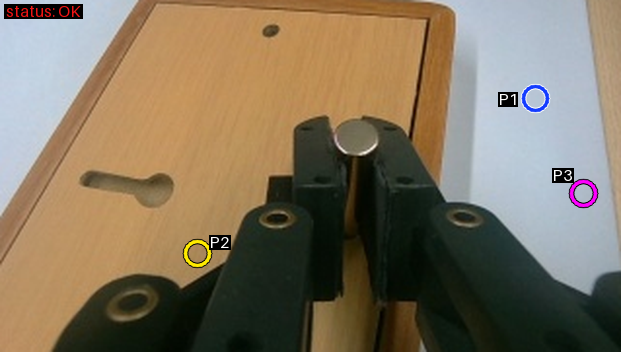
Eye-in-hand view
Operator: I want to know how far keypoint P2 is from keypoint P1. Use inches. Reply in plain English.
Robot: Approximately 5.2in.
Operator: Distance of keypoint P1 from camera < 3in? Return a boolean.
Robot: false
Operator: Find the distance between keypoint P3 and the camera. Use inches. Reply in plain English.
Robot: 5.3in.
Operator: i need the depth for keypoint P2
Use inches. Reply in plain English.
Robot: Around 4.2in.
